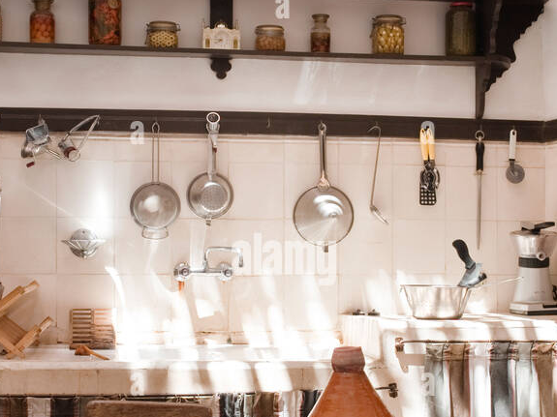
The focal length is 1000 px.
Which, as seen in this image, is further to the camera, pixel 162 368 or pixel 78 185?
pixel 78 185

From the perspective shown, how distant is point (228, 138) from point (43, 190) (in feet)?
2.71

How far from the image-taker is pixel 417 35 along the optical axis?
4646 millimetres

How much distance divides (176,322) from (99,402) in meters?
1.55

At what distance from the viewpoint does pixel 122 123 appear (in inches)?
172

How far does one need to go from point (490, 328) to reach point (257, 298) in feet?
3.63

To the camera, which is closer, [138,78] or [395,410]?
[395,410]

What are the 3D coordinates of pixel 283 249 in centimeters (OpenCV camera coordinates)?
(2, 18, 443)

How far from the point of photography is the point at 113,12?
4307mm

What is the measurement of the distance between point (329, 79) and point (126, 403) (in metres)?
2.22

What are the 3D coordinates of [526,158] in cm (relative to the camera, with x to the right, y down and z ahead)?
(115, -23, 467)

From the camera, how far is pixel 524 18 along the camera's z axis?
4.62 m

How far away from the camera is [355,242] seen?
4.49m

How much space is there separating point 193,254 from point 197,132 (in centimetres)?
53

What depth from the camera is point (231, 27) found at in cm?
443

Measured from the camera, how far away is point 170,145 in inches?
173

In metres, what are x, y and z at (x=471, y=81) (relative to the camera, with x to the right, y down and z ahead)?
(0.89, -0.58, 4.67)

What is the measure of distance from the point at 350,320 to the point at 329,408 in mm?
2153

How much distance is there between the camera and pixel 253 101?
14.7 ft

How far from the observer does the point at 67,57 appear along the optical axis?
14.3 ft
